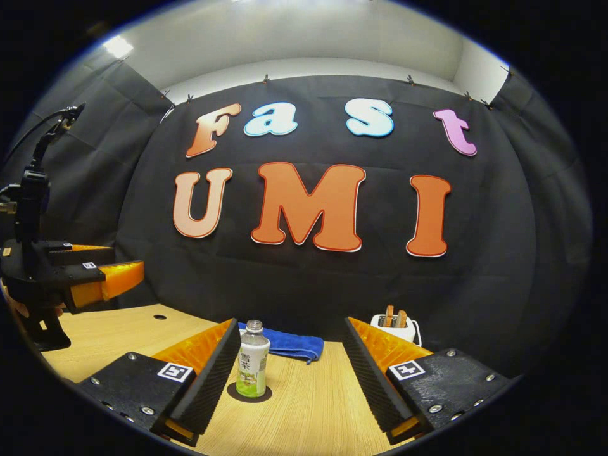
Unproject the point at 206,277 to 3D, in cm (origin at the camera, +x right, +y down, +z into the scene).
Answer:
(-32.0, 18.4, 59.6)

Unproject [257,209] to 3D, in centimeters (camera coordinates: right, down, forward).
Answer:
(-13.9, -6.2, 59.4)

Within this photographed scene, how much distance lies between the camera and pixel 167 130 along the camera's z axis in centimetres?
78.0

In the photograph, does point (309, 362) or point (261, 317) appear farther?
point (261, 317)

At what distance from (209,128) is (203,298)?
2.666ft

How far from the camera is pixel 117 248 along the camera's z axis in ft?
2.140

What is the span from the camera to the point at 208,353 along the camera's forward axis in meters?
0.083

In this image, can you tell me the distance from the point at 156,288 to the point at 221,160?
63.7 cm

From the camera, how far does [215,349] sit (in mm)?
88

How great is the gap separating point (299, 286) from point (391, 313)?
264 millimetres

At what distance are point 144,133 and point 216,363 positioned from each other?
128.9 centimetres

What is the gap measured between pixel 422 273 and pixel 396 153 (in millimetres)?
425

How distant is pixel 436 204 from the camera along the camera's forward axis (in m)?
0.510

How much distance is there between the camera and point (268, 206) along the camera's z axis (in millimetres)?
585

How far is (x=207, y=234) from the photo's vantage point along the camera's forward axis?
23.83 inches

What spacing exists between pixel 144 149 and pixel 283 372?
4.121 ft

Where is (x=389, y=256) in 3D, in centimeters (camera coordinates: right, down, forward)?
(23.6, 8.5, 51.4)

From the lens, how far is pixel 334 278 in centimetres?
53.3

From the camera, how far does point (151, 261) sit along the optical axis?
2.097 ft

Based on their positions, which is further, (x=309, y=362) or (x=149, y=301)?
(x=149, y=301)

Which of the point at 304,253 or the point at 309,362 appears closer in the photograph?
the point at 309,362
